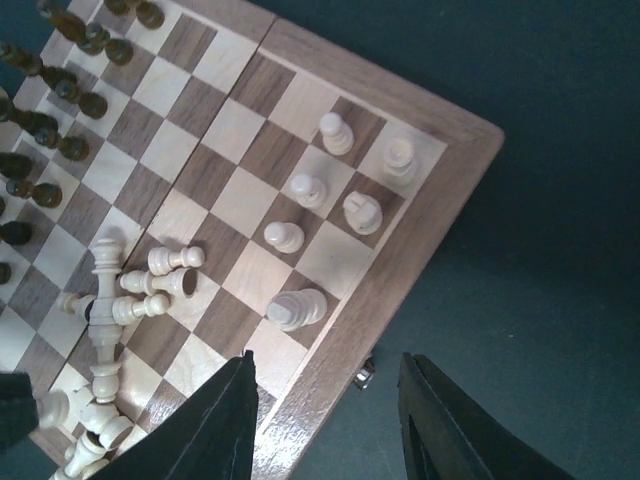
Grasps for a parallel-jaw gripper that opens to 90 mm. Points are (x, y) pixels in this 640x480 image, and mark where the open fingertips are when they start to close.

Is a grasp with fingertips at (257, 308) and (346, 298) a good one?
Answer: Yes

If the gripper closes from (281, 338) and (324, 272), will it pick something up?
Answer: Yes

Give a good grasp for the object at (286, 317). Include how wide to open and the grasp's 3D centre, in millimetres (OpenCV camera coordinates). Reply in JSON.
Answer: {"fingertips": [[294, 267], [312, 348]], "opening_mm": 38, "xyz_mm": [-6, 30, 179]}

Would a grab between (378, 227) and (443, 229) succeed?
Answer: No

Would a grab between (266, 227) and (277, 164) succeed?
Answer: No

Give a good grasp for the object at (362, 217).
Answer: [[333, 237], [398, 197]]

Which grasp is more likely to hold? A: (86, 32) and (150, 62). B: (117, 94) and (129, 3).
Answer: B

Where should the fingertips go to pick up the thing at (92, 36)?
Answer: [[100, 72], [134, 25]]

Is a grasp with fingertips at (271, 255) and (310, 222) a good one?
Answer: Yes

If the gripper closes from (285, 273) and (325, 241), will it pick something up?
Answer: No

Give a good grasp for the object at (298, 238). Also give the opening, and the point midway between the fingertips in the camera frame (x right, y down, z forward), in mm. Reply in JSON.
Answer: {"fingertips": [[258, 238], [318, 240]], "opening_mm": 32, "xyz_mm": [-14, -1, 202]}

